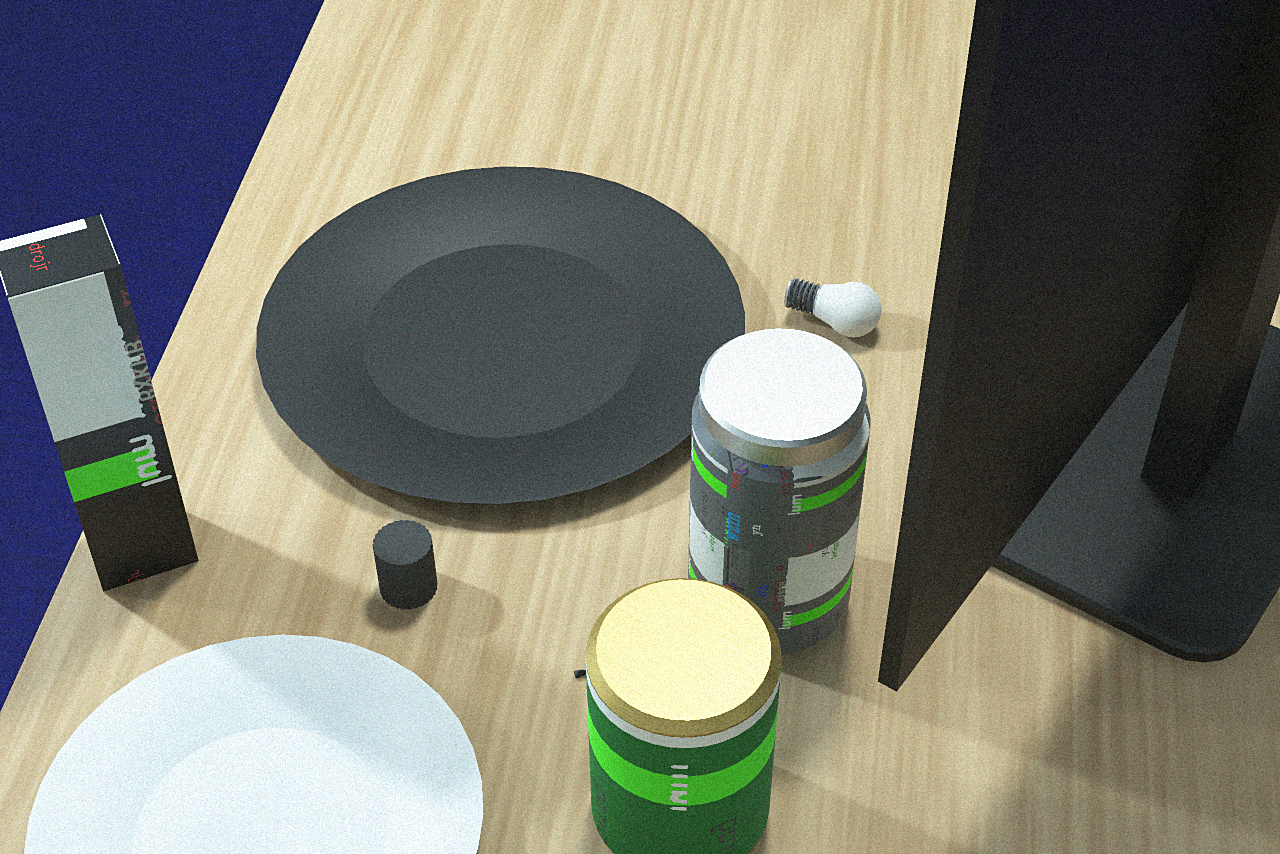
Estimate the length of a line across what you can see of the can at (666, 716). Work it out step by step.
Actual size: about 7.1 cm
Edge pixels: (588, 716), (776, 716)
Apparent size = 776 - 588 = 188 px
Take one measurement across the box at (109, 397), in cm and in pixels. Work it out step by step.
Actual size: about 4.5 cm
Edge pixels: (47, 418), (151, 384)
Apparent size = sqrt((151 - 47)^2 + (418 - 384)^2) = 109 px
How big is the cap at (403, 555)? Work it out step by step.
Actual size: about 4.0 cm
Edge pixels: (398, 521), (412, 608)
Apparent size = sqrt((412 - 398)^2 + (608 - 521)^2) = 88 px
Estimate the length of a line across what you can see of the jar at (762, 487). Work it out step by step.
Actual size: about 7.2 cm
Edge pixels: (690, 479), (861, 500)
Apparent size = sqrt((861 - 690)^2 + (500 - 479)^2) = 172 px
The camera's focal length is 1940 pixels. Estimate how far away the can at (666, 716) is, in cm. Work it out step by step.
Depth = focal length * actual size / apparent size = 1940 * 7.1 / 188 = 73.3 cm
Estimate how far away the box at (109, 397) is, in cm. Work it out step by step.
Depth = focal length * actual size / apparent size = 1940 * 4.5 / 109 = 80.1 cm
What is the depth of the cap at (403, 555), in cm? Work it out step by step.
Depth = focal length * actual size / apparent size = 1940 * 4.0 / 88 = 88.2 cm
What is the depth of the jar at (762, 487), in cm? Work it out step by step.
Depth = focal length * actual size / apparent size = 1940 * 7.2 / 172 = 81.2 cm
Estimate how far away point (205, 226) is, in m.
2.123
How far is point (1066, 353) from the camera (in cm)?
70.2
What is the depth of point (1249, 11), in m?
0.714
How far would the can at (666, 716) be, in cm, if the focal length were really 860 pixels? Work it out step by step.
Depth = focal length * actual size / apparent size = 860 * 7.1 / 188 = 32.5 cm
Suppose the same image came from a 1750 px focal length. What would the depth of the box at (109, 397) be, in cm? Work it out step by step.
Depth = focal length * actual size / apparent size = 1750 * 4.5 / 109 = 72.2 cm
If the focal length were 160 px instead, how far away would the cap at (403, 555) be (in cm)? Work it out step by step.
Depth = focal length * actual size / apparent size = 160 * 4.0 / 88 = 7.3 cm
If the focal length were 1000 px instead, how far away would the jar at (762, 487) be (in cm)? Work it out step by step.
Depth = focal length * actual size / apparent size = 1000 * 7.2 / 172 = 41.9 cm
